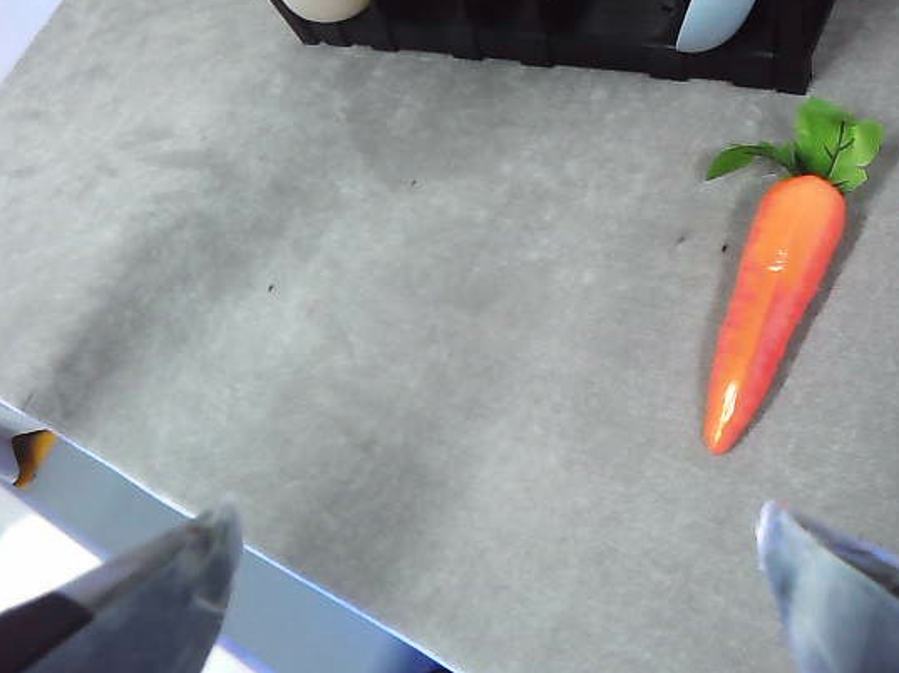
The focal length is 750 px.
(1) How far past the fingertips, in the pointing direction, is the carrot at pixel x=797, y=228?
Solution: about 24.3 centimetres
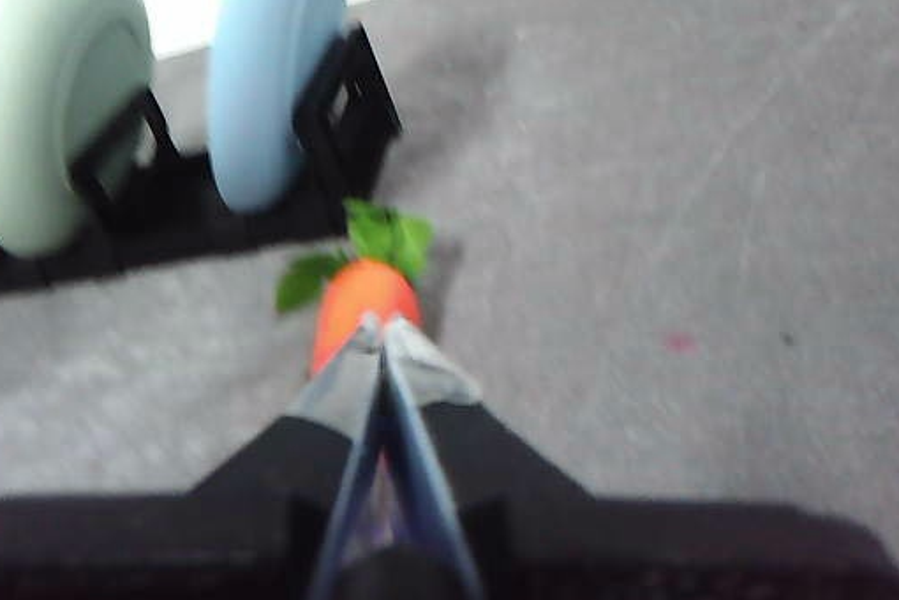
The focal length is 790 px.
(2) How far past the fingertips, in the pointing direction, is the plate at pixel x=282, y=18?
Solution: about 26.9 centimetres
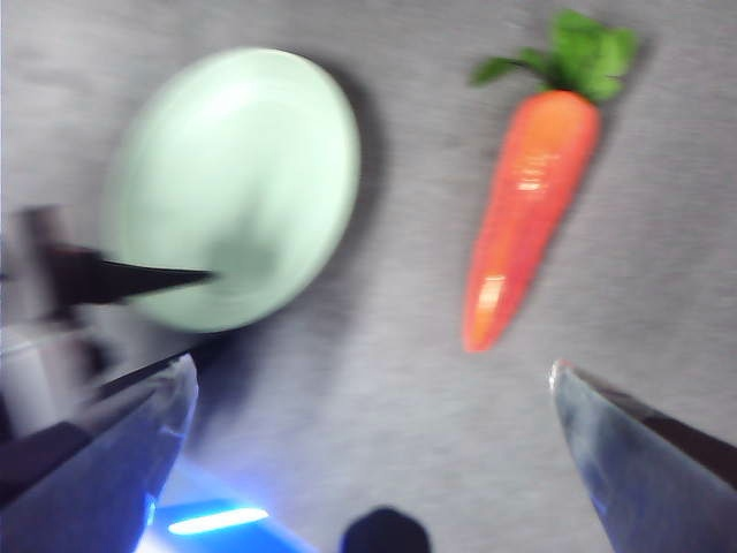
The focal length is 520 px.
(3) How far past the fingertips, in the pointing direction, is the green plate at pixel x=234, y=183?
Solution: about 26.2 centimetres
